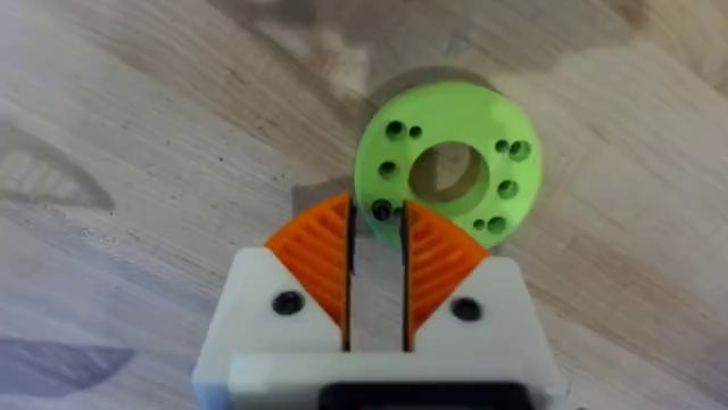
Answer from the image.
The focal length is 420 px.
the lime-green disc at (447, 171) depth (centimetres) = 21.5
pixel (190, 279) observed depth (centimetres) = 23.4
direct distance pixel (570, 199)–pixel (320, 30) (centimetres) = 15.5
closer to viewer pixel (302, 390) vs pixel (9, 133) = pixel (302, 390)
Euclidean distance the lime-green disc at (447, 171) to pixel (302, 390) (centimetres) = 15.0
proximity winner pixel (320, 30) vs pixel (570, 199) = pixel (320, 30)
